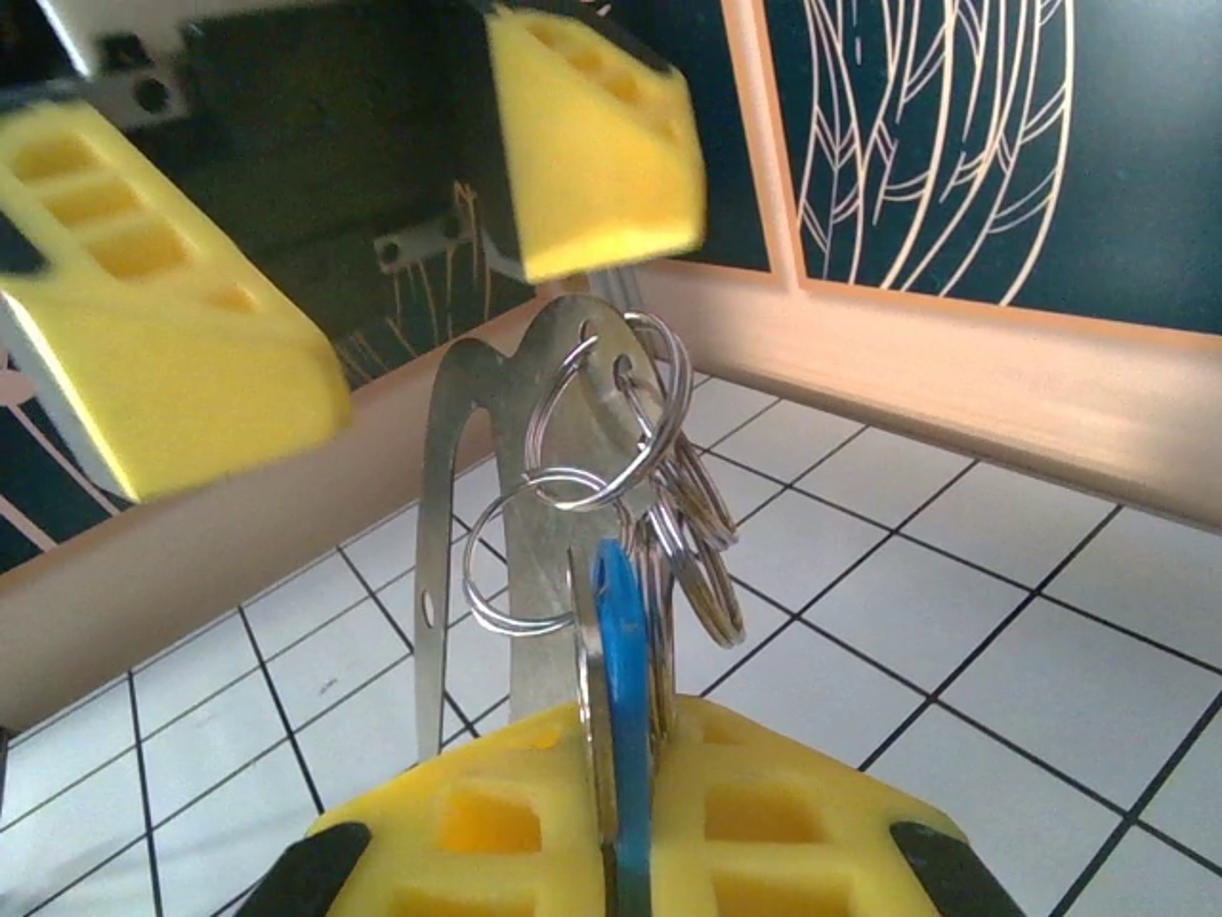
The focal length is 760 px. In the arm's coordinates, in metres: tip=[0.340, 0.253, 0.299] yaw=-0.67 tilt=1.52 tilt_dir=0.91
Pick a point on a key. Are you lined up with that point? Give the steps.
Key: pixel (615, 688)
Where the gripper would land if lowered straight down: below the image
Error right in the image ≈ 0.006 m
Error up in the image ≈ -0.016 m (as if seen from straight overhead; perspective puts the point's pixel above the landing spot)
Image right, in the arm's axes = (cos(yaw), sin(yaw)) = (cos(-0.67), sin(-0.67)) = (0.784, -0.621)
Image up, in the arm's axes = (-sin(yaw), cos(yaw)) = (0.621, 0.784)
Move = error right × image right + error up × image up = 0.006 × (0.784, -0.621) + (-0.016) × (0.621, 0.784) = (-0.005, -0.016) m
New position = tip + move = (0.340, 0.253) + (-0.005, -0.016) = (0.335, 0.237) m
Distance to move = √((-0.005)² + (-0.016)²) = 0.017 m
Lined up (within 0.02 m)? 0.017 < 0.02, so yes
